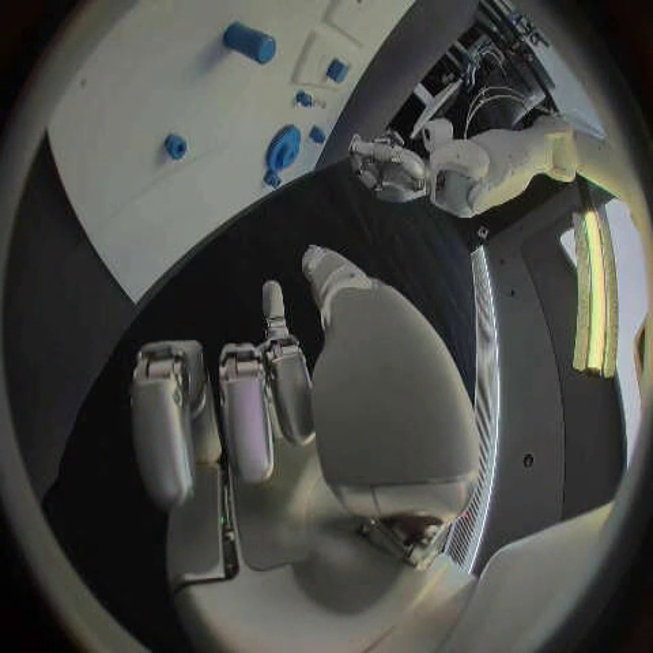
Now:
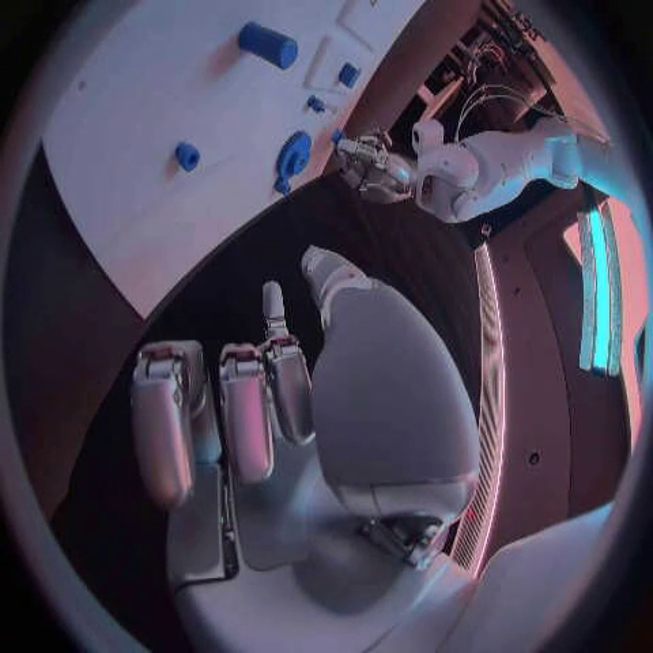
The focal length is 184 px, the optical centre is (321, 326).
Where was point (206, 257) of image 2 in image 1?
[196, 246]
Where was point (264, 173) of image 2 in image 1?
[254, 165]
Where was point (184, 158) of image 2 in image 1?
[172, 147]
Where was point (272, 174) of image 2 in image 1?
[262, 167]
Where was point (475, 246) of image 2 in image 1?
[472, 249]
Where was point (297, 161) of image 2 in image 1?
[286, 154]
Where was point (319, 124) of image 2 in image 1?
[308, 118]
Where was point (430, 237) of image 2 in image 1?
[427, 238]
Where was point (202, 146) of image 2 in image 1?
[189, 136]
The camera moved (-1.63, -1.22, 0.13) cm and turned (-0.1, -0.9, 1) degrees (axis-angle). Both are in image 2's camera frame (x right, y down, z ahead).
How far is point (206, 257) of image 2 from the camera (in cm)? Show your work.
In image 1: (196, 246)
Lens distortion: too large to triangulate
Depth ≈ 21.1 cm
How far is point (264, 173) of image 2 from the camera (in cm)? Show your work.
In image 1: (254, 165)
Lens distortion: too large to triangulate
Depth ≈ 19.8 cm
